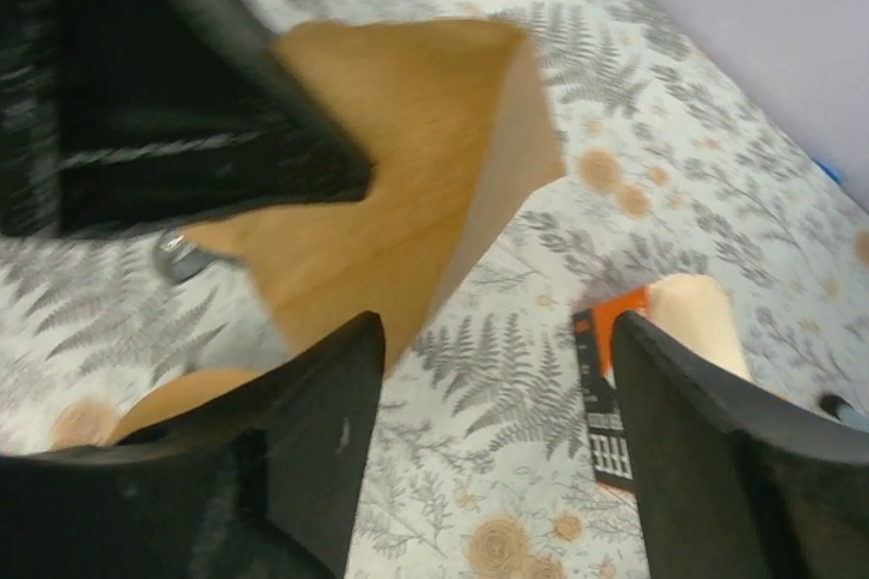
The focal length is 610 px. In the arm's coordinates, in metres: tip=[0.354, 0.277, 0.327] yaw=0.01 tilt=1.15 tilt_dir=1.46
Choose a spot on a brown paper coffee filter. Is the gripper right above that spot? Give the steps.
Brown paper coffee filter: pixel (430, 89)
Spot straight below the gripper: (395, 383)
Error right in the image: about -0.018 m, after correcting for the viewing angle (in raw pixels, the point is right of the landing spot)
Error up in the image: about 0.058 m
Image right, in the arm's axes = (cos(yaw), sin(yaw)) = (cos(0.01), sin(0.01)) = (1.000, 0.010)
Image up, in the arm's axes = (-sin(yaw), cos(yaw)) = (-0.010, 1.000)
Move = error right * image right + error up * image up = -0.018 * (1.000, 0.010) + 0.058 * (-0.010, 1.000) = (-0.019, 0.058) m
Target = tip + move = (0.354, 0.277) + (-0.019, 0.058) = (0.335, 0.335) m
Distance to move = sqrt((-0.019)^2 + 0.058^2) = 0.061 m
Lined up (within 0.02 m)? 0.061 >= 0.02, so no
